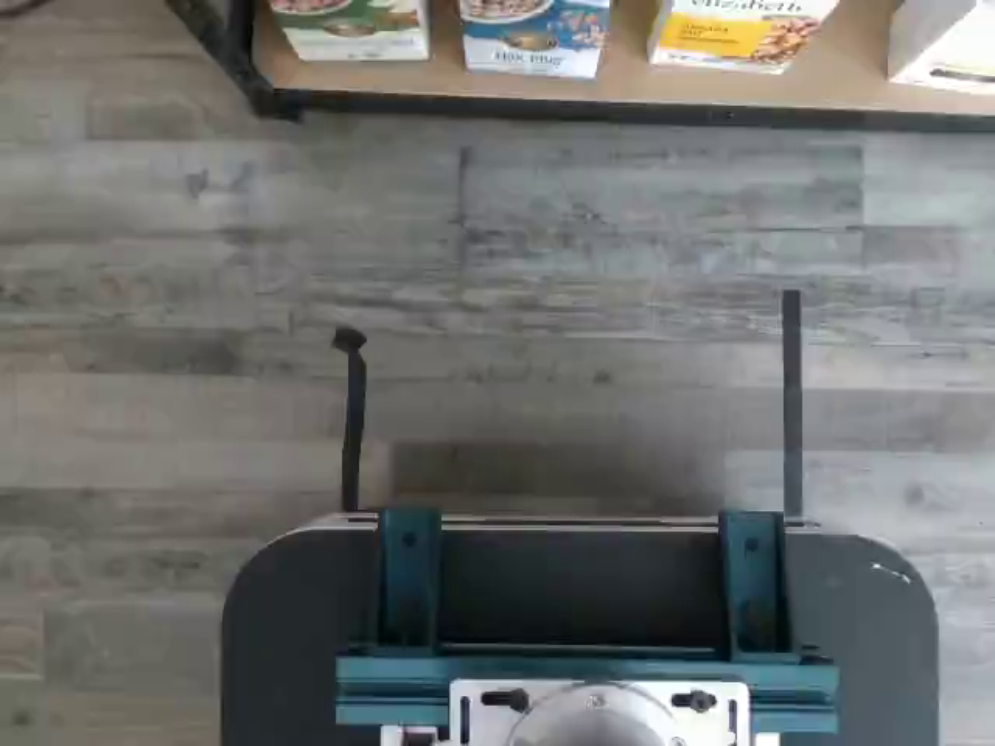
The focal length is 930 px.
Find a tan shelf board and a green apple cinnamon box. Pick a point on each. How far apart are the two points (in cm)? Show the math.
Tan shelf board: at (837, 73), depth ~ 98.8 cm
Green apple cinnamon box: at (327, 30), depth ~ 91.6 cm
Difference across the image ~ 52.0 cm
Depth difference = 98.8 - 91.6 = 7.2 cm
Straight-line distance = sqrt(difference across the image**2 + depth difference**2) = sqrt(52.0**2 + 7.2**2) = 52.5 cm
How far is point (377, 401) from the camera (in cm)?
100.8
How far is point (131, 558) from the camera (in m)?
1.006
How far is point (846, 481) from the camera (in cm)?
101.2
